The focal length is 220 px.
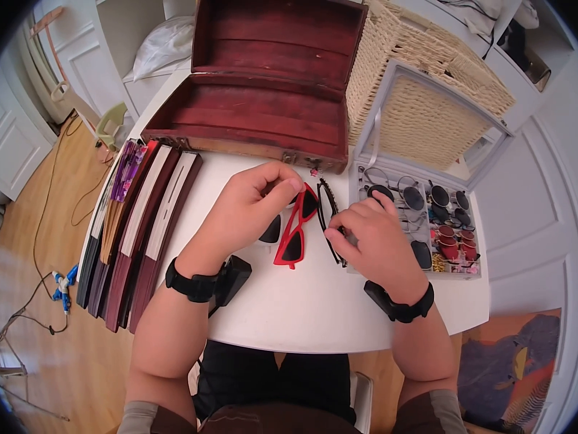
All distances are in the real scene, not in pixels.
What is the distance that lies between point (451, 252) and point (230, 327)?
410mm

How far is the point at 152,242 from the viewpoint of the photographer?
1.004 feet

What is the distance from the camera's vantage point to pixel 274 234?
1.132 feet

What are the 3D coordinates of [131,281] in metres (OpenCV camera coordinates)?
(-0.251, 0.099, 0.275)

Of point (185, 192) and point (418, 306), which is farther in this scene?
point (185, 192)

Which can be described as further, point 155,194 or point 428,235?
point 428,235

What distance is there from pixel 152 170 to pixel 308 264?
0.981 feet

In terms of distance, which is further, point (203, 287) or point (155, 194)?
point (155, 194)

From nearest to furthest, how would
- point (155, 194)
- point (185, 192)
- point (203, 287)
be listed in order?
point (203, 287) → point (155, 194) → point (185, 192)

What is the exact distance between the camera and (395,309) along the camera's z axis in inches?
9.98

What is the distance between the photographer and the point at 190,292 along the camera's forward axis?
221mm

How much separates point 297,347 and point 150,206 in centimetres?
31.5

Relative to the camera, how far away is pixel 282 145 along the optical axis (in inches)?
12.92

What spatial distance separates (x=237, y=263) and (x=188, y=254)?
7.2cm

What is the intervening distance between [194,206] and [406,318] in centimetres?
36.9

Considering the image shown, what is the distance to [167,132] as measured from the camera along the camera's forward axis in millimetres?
328

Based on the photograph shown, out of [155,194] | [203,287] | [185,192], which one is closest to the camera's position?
[203,287]

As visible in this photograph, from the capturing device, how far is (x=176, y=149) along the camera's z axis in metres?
0.340

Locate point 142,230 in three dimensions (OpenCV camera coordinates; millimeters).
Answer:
(-233, 20, 296)

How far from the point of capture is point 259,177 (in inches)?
9.07

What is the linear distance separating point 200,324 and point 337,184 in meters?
0.320

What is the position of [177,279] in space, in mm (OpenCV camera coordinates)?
(-124, 68, 216)

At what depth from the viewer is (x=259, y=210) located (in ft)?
0.746
